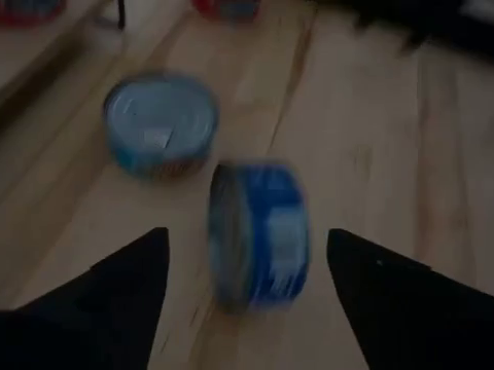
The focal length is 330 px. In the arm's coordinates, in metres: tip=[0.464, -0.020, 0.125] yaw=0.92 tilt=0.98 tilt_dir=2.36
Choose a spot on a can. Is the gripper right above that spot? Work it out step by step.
Can: pixel (261, 247)
Going straight down, the gripper lands at: (202, 330)
Gap right in the image ≈ 0.016 m
Gap up in the image ≈ 0.020 m
Image right, in the arm's axes = (cos(yaw), sin(yaw)) = (cos(0.92), sin(0.92)) = (0.606, 0.796)
Image up, in the arm's axes = (-sin(yaw), cos(yaw)) = (-0.796, 0.606)
Move = gap right × image right + gap up × image up = 0.016 × (0.606, 0.796) + 0.020 × (-0.796, 0.606) = (-0.006, 0.025) m
New position = tip + move = (0.464, -0.020) + (-0.006, 0.025) = (0.458, 0.005) m
Distance to move = √((-0.006)² + 0.025²) = 0.026 m
Lined up (within 0.02 m)? 0.026 ≥ 0.02, so no
